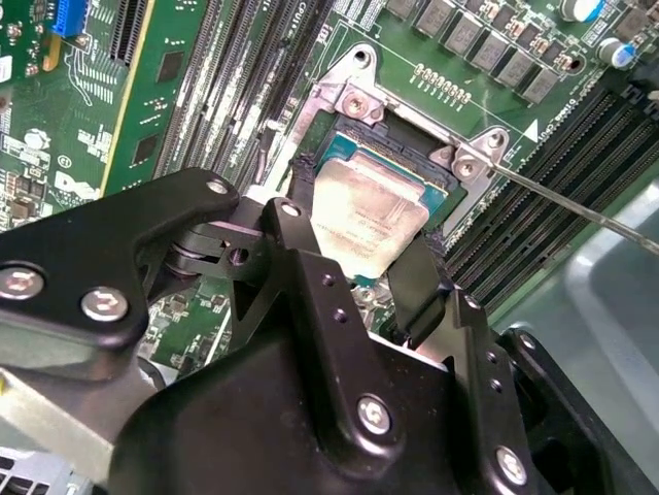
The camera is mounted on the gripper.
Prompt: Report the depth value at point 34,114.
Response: 0.148 metres

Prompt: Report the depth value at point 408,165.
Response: 0.146 metres

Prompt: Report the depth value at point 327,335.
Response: 0.071 metres

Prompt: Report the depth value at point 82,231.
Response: 0.071 metres

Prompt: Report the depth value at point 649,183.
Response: 0.154 metres

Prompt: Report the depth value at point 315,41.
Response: 0.129 metres

